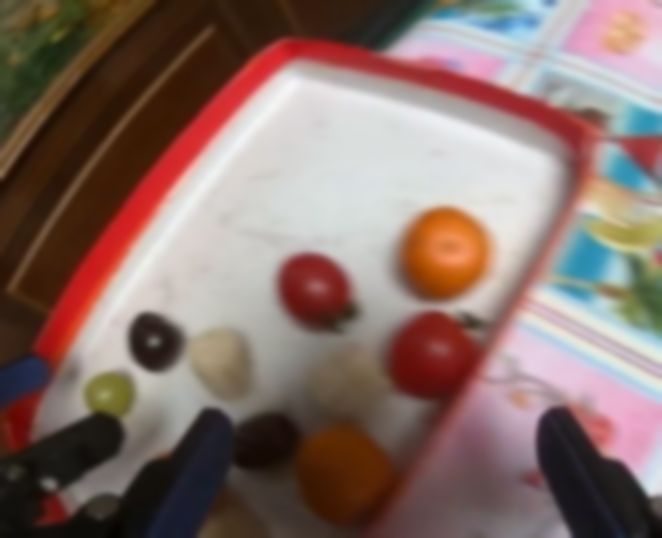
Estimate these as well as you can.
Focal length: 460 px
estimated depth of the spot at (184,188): 10.4 inches
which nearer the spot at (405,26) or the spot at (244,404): the spot at (244,404)
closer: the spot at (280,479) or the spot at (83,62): the spot at (280,479)
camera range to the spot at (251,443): 6.6 inches
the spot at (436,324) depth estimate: 6.0 inches
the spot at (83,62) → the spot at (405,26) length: 26.4 inches
